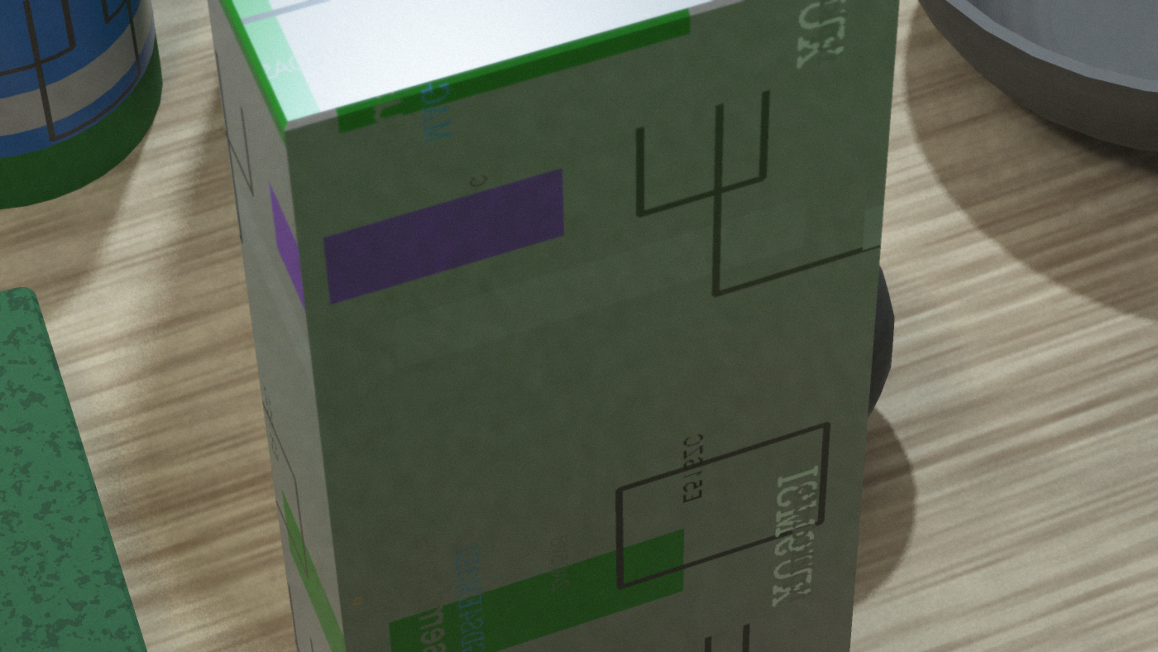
(1) depth of the spot at pixel x=398, y=392
Roughly is fine. Tell me briefly.
Solution: Close to 48 cm.
(2) depth of the spot at pixel x=479, y=568
Roughly is fine. Tell me briefly.
Solution: Close to 51 cm.
(3) depth of the spot at pixel x=7, y=543
Roughly is fine. Tell me briefly.
Solution: Close to 60 cm.
(4) depth of the spot at pixel x=742, y=12
Roughly is fine. Tell me briefly.
Solution: Close to 45 cm.
(5) depth of the spot at pixel x=587, y=481
Roughly is fine. Tell me briefly.
Solution: Close to 51 cm.
